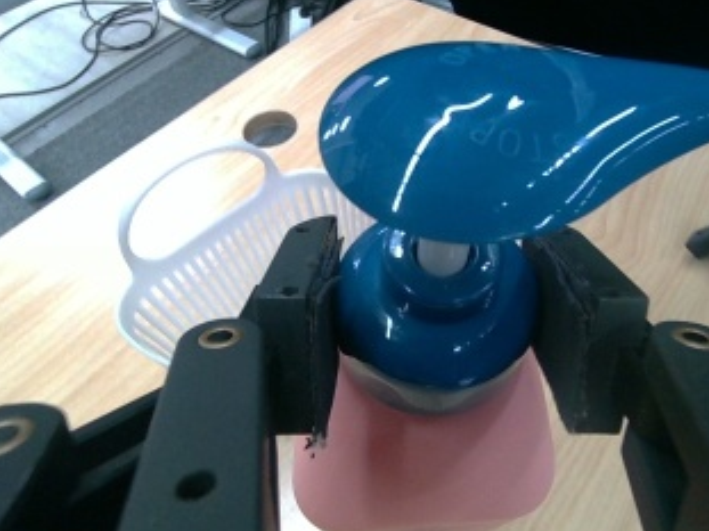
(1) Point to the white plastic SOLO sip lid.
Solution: not in frame
(2) At which pixel can you see a white slotted plastic basket, and how far away, in centimeters?
Solution: <219, 258>, 28.5 cm
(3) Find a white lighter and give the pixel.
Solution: no white lighter visible
